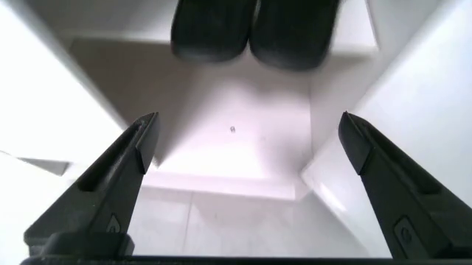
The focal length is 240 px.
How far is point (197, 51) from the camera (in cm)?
18.8
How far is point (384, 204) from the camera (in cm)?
9.0
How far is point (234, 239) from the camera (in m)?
0.442
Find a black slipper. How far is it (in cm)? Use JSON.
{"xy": [212, 21], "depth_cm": 19.4}
